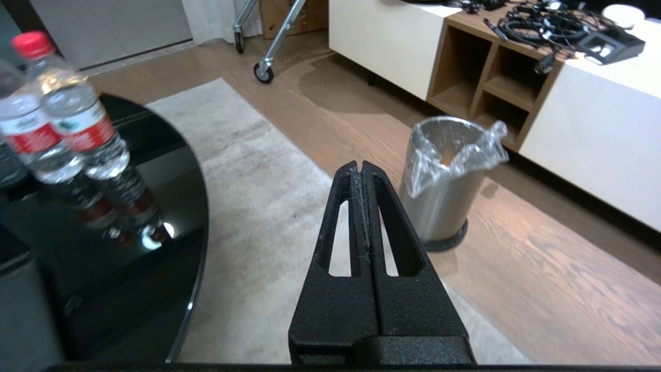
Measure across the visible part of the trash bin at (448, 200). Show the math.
True size ≈ 36.2 cm
Edge pixels: (439, 250), (464, 120)
Size in pixels = √((464 - 439)² + (250 - 120)²) = 132 px
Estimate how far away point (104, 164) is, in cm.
49.5
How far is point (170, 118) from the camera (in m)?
1.428
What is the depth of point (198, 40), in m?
1.959
